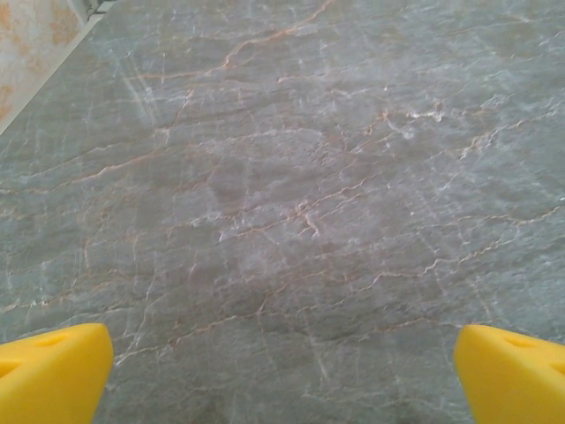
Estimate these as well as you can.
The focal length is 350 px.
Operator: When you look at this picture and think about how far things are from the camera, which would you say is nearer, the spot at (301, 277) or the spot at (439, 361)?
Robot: The spot at (439, 361) is closest.
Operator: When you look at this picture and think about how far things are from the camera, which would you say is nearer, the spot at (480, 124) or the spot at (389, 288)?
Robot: The spot at (389, 288) is closest.
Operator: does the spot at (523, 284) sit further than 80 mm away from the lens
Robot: Yes
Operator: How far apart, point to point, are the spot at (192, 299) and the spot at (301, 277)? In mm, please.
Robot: approx 52 mm
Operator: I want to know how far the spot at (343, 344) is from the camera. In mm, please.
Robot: That's 144 mm.
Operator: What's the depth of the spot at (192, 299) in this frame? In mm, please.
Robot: 162 mm or so.
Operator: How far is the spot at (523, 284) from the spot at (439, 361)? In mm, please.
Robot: Straight line: 53 mm.
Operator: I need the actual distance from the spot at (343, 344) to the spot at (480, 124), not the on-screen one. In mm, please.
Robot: They're about 157 mm apart.
